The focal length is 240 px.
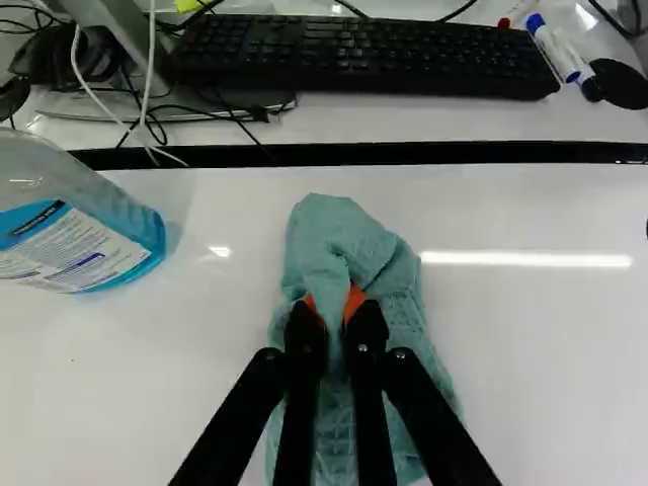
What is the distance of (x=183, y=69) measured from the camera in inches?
10.42

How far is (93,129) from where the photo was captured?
280mm

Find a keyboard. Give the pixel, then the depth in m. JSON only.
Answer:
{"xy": [365, 53], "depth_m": 0.274}

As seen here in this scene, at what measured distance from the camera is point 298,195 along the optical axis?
0.25 meters

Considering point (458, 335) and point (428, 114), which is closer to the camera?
point (458, 335)

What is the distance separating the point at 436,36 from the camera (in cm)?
28.6

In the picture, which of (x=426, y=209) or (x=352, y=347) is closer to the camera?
(x=352, y=347)

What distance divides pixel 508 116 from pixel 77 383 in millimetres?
508

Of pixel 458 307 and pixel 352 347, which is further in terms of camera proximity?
pixel 458 307

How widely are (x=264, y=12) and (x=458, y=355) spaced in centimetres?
49.4

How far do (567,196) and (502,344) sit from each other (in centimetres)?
17.4

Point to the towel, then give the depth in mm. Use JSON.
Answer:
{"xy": [349, 244], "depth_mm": 153}

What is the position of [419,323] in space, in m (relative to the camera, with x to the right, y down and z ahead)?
(0.059, 0.049, 0.166)

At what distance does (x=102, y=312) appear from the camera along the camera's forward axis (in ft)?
0.72

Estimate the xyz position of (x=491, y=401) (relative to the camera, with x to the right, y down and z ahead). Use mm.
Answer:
(125, 118, 188)

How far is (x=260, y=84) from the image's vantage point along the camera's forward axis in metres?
0.28

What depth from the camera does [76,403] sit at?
19.4 cm

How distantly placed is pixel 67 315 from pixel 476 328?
37.1 cm

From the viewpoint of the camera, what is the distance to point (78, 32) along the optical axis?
0.22 meters
